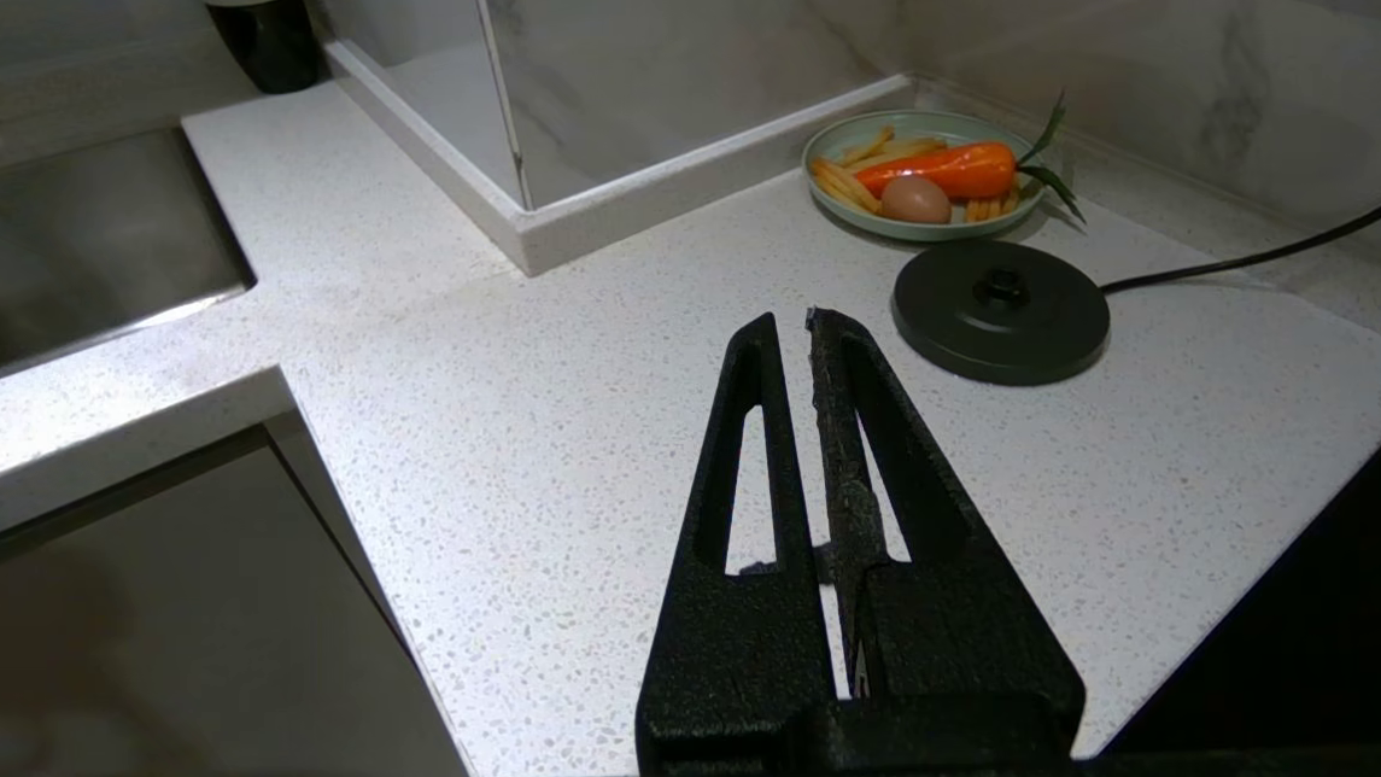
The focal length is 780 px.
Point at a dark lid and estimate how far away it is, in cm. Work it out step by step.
Position in the image: (1001, 314)
Edge pixels: (893, 294), (1107, 330)
Apparent size = sqrt((1107 - 893)^2 + (330 - 294)^2) = 217 px
True size ≈ 13.6 cm
Distance = focal length * true size / apparent size = 780 * 13.6 / 217 = 48.9 cm
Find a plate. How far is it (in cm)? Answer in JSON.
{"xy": [916, 123], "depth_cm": 69.2}
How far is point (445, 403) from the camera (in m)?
0.478
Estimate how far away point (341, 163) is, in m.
0.714
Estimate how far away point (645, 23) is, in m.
0.545
